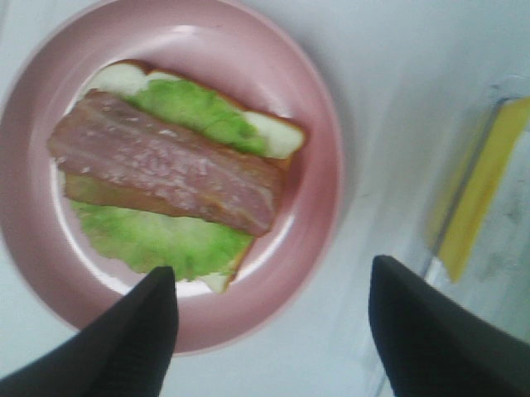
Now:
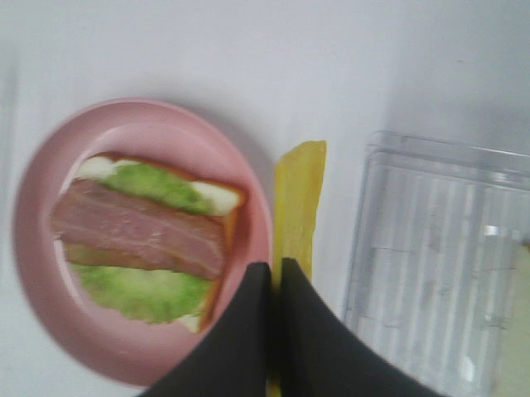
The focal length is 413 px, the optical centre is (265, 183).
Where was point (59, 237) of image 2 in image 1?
[58, 165]
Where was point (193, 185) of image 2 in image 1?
[247, 117]
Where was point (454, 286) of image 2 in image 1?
[528, 260]
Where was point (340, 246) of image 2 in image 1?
[406, 205]
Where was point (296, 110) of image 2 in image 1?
[376, 34]
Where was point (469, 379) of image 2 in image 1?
hidden
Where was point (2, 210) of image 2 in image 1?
out of view
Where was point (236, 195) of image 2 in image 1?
[298, 135]
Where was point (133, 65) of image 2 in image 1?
out of view
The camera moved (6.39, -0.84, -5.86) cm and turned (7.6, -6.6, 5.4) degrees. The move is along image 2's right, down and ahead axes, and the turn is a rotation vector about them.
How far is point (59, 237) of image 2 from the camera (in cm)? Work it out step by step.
In image 1: (58, 165)
Lens distortion: small
Without the rotation = (58, 165) rotated by (-7.6, 6.6, -5.4) degrees = (115, 236)
Disparity in x = 115 - 59 = 56 px
Pixels from centre = 115 - 265 = -150 px
Depth = (focal length * move right - pixels from centre * move ahead) / disparity = (413 * 6.39 - (-150) * (-5.86)) / 56 = (2639.07 - 879) / 56 = 1760.07 / 56 = 31.4 cm
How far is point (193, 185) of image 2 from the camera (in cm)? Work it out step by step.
In image 1: (247, 117)
Lens distortion: small
Without the rotation = (247, 117) rotated by (-7.6, 6.6, -5.4) degrees = (291, 172)
Disparity in x = 291 - 193 = 98 px
Pixels from centre = 291 - 265 = 26 px
Depth = (focal length * move right - pixels from centre * move ahead) / disparity = (413 * 6.39 - 26 * (-5.86)) / 98 = (2639.07 - (-152.36)) / 98 = 2791.43 / 98 = 28.5 cm
